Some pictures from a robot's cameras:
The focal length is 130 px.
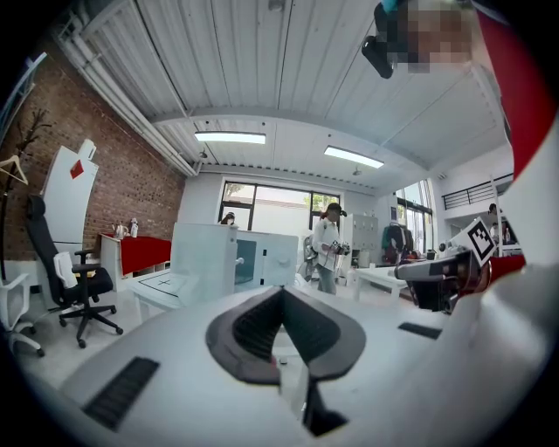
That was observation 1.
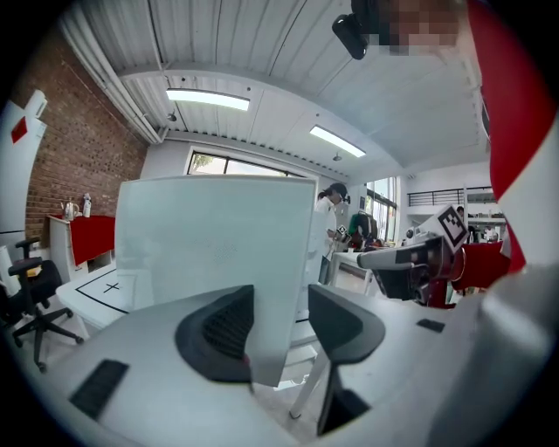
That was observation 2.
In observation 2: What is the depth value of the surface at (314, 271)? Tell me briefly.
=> Depth: 0.29 m.
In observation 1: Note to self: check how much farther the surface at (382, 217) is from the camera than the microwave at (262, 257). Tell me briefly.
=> That's about 3.38 m.
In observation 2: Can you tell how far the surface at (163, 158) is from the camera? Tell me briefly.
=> Its depth is about 2.24 m.
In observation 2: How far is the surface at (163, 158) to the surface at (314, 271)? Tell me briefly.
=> Close to 3.71 m.
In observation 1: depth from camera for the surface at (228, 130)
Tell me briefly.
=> Close to 2.04 m.
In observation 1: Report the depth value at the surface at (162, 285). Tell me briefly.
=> 0.39 m or so.
